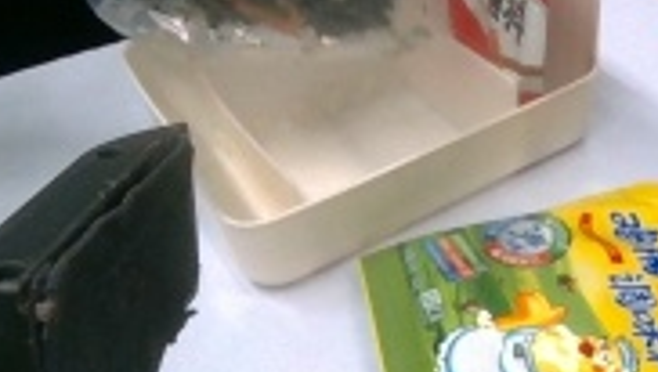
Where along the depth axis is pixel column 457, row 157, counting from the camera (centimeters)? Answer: The depth at pixel column 457, row 157 is 39.3 centimeters.
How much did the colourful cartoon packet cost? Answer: Can't tell from the photo.
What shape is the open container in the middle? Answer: It is a shallow rectangular tray with rounded corners.
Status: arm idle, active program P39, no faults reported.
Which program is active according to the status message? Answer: P39
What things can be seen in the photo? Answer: A tray, a colourful packet, a clear plastic bag, a red and white item and a dark gripper part.
